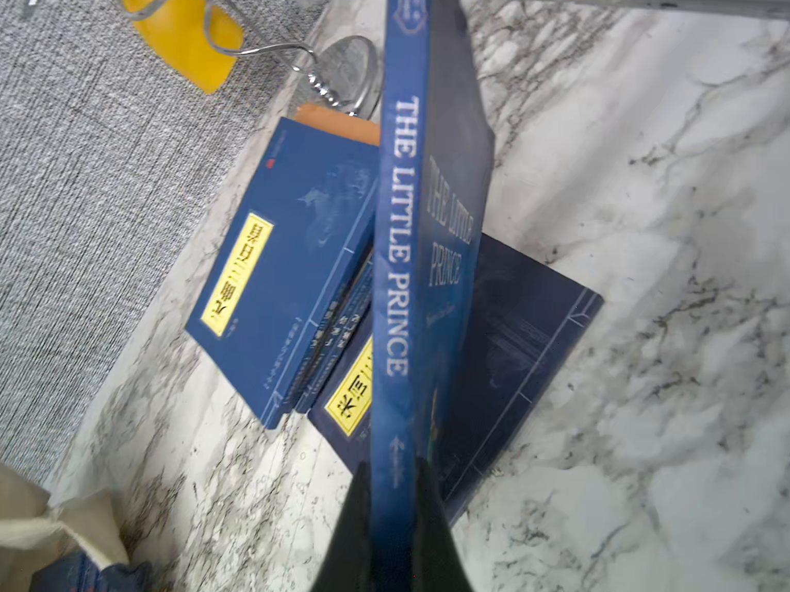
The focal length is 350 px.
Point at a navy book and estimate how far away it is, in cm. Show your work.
Location: (299, 236)
Edge pixels: (232, 384), (343, 138)
Span in pixels = sqrt((343 - 232)^2 + (384 - 138)^2) = 270 px
Actual span: about 18.9 cm
Depth = focal length * actual span / span in pixels = 350 * 18.9 / 270 = 24.5 cm
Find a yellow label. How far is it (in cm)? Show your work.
Location: (254, 234)
Edge pixels: (211, 328), (261, 218)
Span in pixels = sqrt((261 - 211)^2 + (328 - 218)^2) = 121 px
Actual span: about 9.4 cm
Depth = focal length * actual span / span in pixels = 350 * 9.4 / 121 = 27.2 cm
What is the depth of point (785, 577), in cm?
13.5
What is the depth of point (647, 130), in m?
0.213
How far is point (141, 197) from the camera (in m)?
0.513
